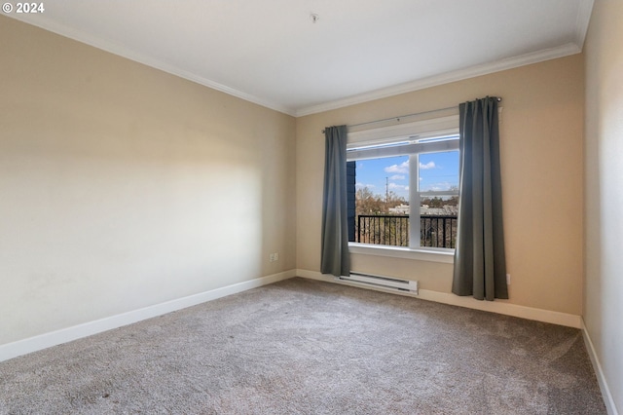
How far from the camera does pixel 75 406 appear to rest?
5.57ft

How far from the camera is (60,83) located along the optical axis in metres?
2.50

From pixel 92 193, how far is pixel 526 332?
4.04m

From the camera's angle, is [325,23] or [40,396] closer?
[40,396]

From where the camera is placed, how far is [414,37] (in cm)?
264

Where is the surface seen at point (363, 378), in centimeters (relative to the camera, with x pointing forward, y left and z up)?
(198, -34, -113)

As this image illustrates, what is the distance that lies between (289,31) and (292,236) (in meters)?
2.95

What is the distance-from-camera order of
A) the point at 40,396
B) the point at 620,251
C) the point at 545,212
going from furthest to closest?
the point at 545,212
the point at 40,396
the point at 620,251

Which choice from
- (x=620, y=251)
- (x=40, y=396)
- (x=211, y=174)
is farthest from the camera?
(x=211, y=174)

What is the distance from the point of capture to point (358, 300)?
11.8 feet

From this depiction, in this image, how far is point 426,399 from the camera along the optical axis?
1.75m

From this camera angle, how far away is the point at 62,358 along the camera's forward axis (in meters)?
2.24

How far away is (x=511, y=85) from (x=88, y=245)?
171 inches

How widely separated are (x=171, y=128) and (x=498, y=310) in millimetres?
3971

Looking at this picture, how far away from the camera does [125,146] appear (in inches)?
114

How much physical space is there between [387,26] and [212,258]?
9.98ft

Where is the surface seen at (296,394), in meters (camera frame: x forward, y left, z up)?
(1.81, 0.09, -1.13)

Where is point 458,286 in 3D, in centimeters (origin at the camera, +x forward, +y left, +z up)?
(325, -159, -86)

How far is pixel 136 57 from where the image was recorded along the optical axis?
295cm

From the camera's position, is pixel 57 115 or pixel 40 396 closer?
pixel 40 396

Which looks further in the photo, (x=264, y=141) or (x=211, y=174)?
(x=264, y=141)

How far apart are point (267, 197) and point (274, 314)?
5.84ft

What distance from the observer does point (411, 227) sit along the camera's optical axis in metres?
3.78
